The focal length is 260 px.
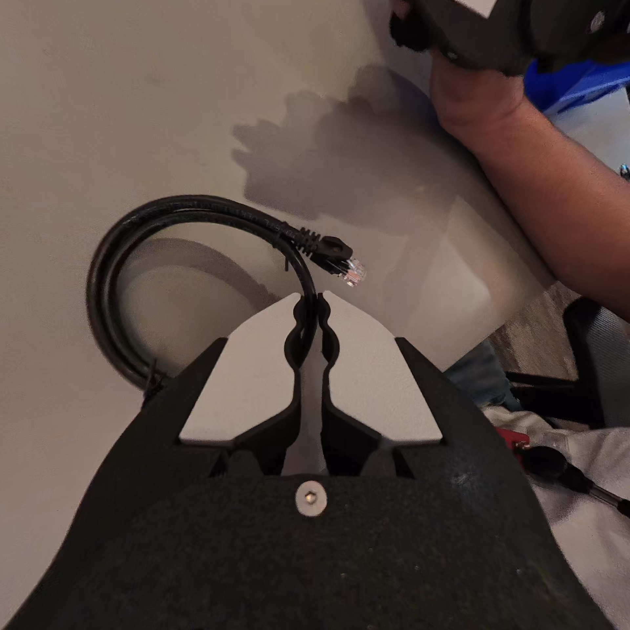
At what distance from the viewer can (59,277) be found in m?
0.139

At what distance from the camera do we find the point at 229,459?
5.9 cm

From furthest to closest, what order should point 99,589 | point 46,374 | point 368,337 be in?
1. point 46,374
2. point 368,337
3. point 99,589

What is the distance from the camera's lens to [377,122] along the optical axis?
221 millimetres

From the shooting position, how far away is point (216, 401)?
72mm

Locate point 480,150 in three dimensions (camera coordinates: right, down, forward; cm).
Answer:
(14.4, -14.4, 23.0)

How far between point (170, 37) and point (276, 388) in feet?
0.748

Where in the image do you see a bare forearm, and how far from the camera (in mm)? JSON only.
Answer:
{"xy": [545, 211], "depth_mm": 250}

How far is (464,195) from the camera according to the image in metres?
0.255

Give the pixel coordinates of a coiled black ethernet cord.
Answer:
(112, 272)

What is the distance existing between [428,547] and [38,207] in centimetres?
21.0

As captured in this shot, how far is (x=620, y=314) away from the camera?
29.2 cm

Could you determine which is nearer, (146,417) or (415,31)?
(146,417)

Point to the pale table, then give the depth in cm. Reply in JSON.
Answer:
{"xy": [136, 102], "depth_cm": 15.6}

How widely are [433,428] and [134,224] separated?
0.160m

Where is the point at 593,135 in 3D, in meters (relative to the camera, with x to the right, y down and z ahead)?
(0.370, -0.239, 0.352)

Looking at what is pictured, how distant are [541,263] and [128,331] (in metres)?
0.396

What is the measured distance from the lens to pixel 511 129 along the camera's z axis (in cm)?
20.9

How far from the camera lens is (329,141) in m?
0.203

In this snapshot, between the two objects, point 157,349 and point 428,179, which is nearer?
point 157,349
